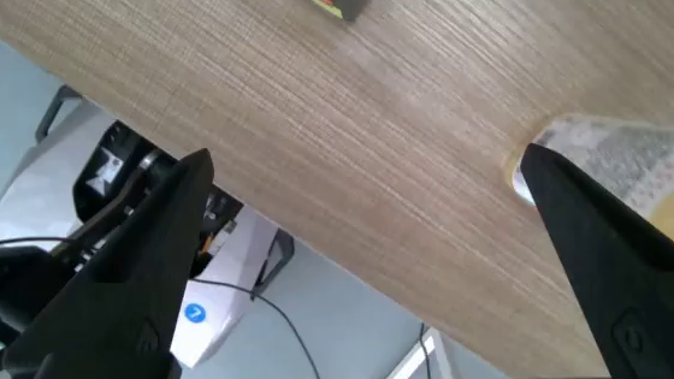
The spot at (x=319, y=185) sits 26.6 centimetres from the camera.
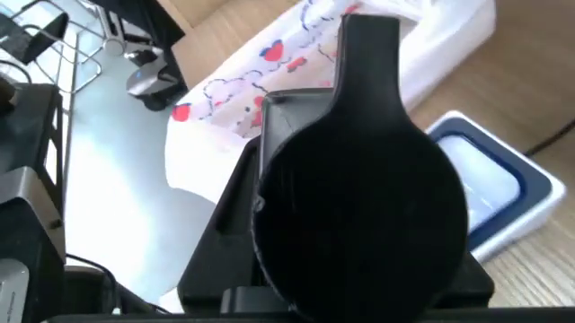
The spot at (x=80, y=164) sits 203.3 centimetres from the camera.
